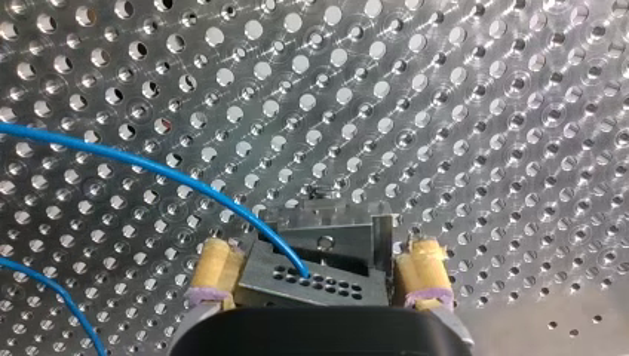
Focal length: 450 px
Query: If I'm looking through this camera, how far away is the spot at (598, 334)? A rough figure will do.
Result: ~31cm.
Query: i need the depth for the spot at (227, 241)
A rough figure will do.
Result: ~27cm.
Query: What distance separates the spot at (399, 76) from the spot at (227, 241)? A rough figure will do.
Result: ~14cm.
Query: Please report the distance between the lens and the spot at (300, 86). A rough figure will do.
Result: ~24cm.
Query: Estimate the distance between the camera and the spot at (399, 76). A rough figure will do.
Result: ~23cm.
Query: How far into the scene is the spot at (471, 153), counting from the camera? A rough figure will do.
Result: ~25cm.
Query: What distance separates the spot at (300, 86) from the spot at (471, 132)? A rough figure will do.
Result: ~10cm.
Query: How far would I have to move to get from the spot at (579, 98) to the spot at (471, 153) in a straight line? A rough figure will do.
Result: ~6cm.
